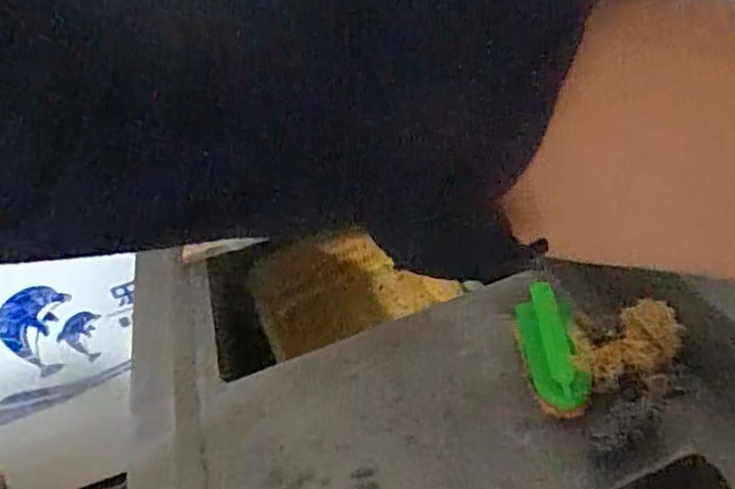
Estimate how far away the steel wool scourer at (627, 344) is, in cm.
65.1
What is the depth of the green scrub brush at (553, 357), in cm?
68.6
